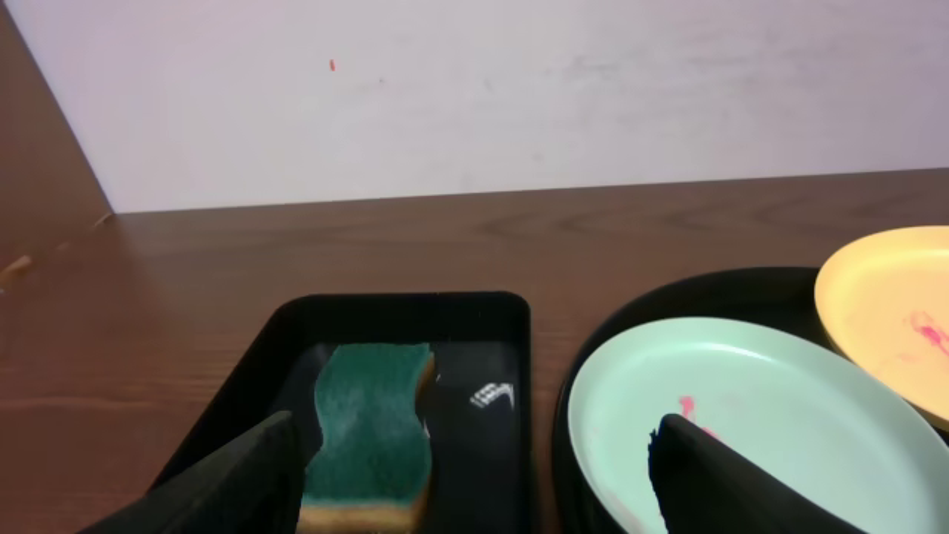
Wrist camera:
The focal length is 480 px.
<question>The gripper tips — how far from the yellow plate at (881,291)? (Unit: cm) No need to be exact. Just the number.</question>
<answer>38</answer>
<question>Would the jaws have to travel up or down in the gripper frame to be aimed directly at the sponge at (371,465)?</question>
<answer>down</answer>
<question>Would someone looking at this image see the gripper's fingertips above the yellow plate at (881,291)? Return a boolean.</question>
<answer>False</answer>
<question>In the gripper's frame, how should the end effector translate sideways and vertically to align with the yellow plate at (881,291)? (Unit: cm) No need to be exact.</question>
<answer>right: 29 / down: 9</answer>
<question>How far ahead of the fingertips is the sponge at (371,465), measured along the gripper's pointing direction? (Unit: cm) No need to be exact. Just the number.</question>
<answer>11</answer>
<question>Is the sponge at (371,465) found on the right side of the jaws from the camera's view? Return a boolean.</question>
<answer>False</answer>
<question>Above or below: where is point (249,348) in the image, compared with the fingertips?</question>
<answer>Above</answer>
